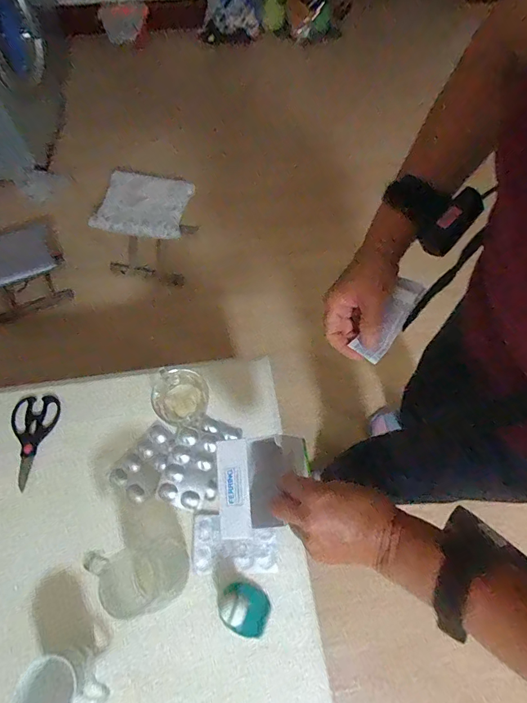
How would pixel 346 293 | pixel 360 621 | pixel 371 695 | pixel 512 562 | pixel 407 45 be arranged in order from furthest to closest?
pixel 407 45, pixel 360 621, pixel 371 695, pixel 346 293, pixel 512 562

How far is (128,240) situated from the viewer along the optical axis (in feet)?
4.69

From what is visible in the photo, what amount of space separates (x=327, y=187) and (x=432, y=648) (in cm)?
152.9

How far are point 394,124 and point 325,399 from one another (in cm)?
110.7

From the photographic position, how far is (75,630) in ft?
2.01

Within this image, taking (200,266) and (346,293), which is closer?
(346,293)

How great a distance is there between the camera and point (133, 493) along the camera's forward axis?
2.326ft

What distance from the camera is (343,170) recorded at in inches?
59.15

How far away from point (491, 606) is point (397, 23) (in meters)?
1.55

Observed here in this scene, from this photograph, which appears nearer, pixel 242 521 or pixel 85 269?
pixel 242 521

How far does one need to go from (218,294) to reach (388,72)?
41.02 inches

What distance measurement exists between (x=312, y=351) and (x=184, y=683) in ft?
3.38

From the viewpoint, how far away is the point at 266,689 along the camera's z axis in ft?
2.03

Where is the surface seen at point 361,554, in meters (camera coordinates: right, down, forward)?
(0.090, 0.186, 0.363)

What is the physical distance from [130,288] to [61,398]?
2.636 ft

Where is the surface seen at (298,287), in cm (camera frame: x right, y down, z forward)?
(14.5, -26.7, 154.7)

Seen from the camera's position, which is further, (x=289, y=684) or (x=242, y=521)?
(x=289, y=684)

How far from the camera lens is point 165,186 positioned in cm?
129.4

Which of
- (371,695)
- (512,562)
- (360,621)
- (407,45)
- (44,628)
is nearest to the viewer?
(512,562)

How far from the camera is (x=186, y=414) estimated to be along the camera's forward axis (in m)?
0.77

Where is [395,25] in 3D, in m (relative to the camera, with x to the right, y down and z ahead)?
(0.430, -1.065, 1.181)

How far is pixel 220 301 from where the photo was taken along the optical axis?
164.9cm

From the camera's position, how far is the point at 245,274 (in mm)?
1633
